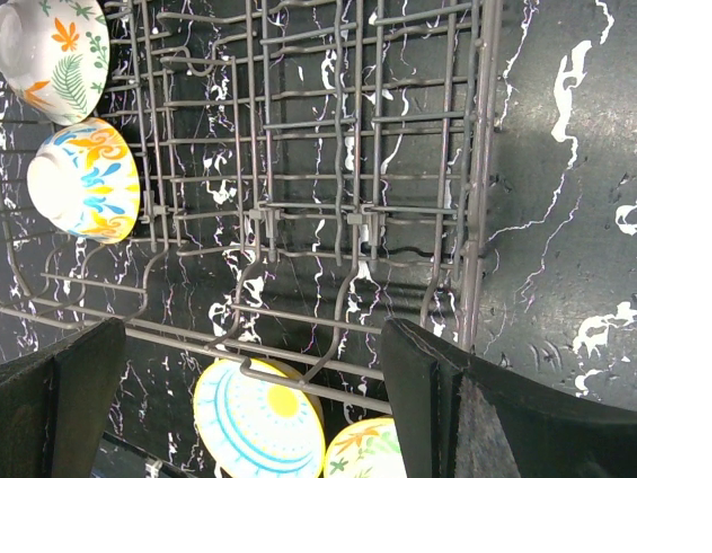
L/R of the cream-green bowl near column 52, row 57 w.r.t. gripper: left
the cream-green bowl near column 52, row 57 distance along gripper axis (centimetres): 28.6
